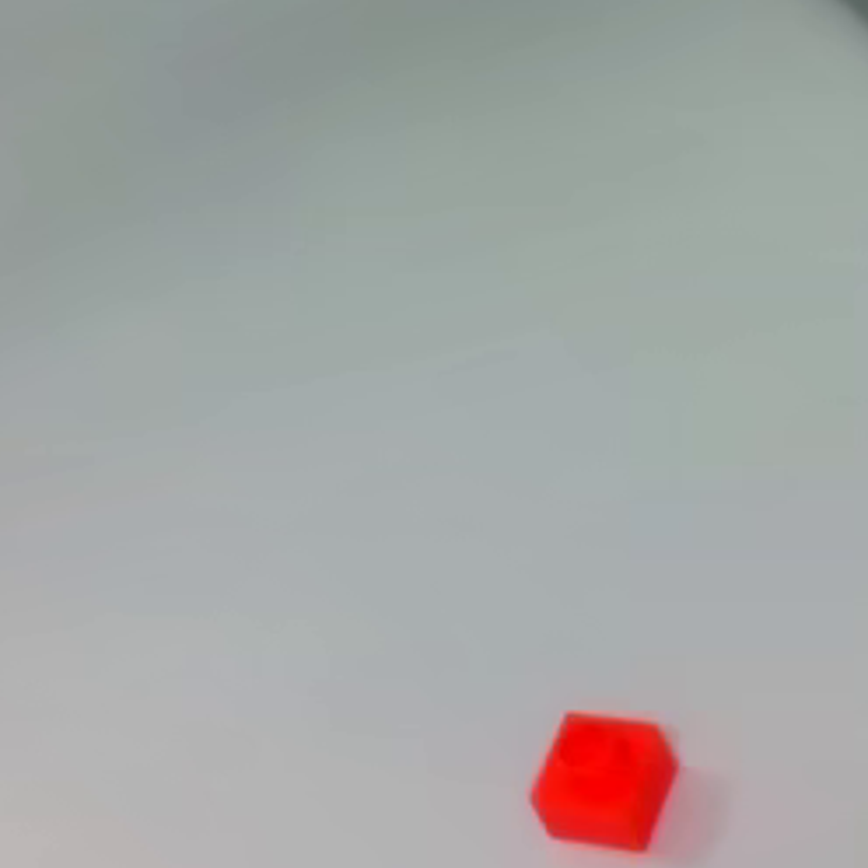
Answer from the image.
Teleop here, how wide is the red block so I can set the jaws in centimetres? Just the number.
2.0
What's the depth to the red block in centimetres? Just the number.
30.1
